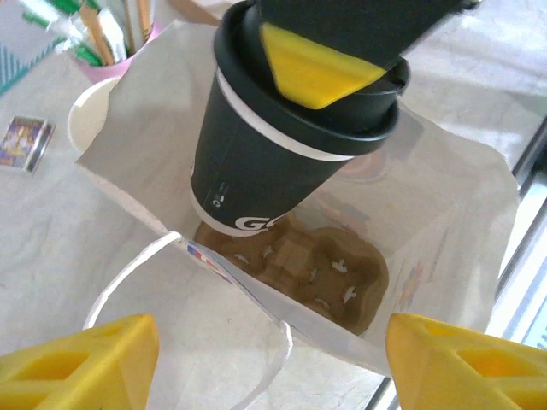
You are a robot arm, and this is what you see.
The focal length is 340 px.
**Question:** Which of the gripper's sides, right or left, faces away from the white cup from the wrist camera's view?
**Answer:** Right

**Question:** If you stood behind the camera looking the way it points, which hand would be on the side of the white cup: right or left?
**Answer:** Left

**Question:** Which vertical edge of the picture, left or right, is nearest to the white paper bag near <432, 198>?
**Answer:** Right

